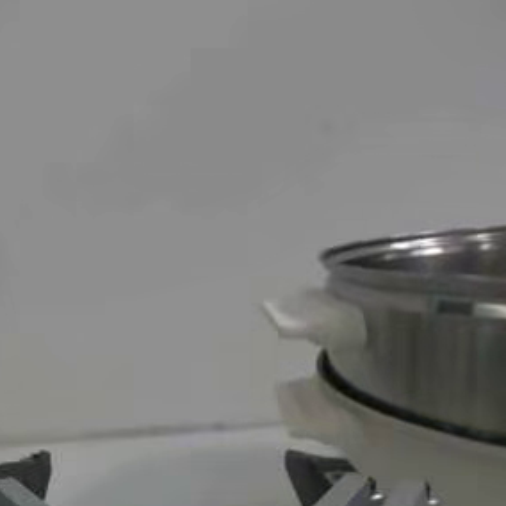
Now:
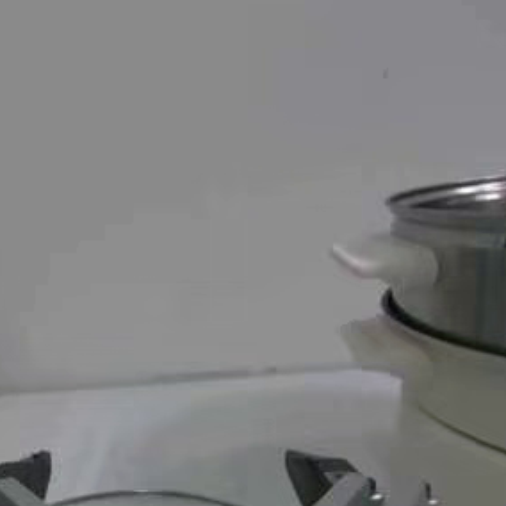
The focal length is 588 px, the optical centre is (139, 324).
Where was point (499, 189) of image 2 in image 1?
[436, 245]
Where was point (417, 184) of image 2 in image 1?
[354, 238]
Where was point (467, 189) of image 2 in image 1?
[403, 245]
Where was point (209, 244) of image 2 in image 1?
[151, 294]
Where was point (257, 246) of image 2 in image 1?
[201, 297]
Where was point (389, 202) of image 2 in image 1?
[322, 257]
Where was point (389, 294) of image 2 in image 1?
[324, 355]
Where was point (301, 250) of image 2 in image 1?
[246, 301]
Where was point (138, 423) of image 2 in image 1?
[71, 483]
